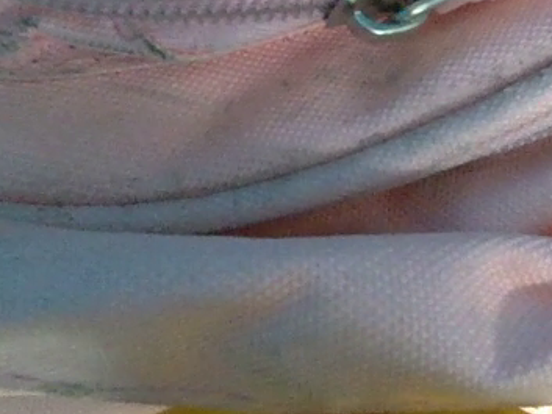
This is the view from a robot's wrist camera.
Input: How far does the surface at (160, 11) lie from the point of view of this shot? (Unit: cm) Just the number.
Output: 6.5
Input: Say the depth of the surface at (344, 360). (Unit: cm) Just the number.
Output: 6.6
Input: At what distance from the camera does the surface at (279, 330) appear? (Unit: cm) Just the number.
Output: 6.7
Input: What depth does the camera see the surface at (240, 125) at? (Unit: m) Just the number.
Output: 0.073
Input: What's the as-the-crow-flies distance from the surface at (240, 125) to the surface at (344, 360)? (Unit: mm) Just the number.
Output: 29
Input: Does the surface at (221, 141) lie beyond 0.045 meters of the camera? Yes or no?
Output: Yes
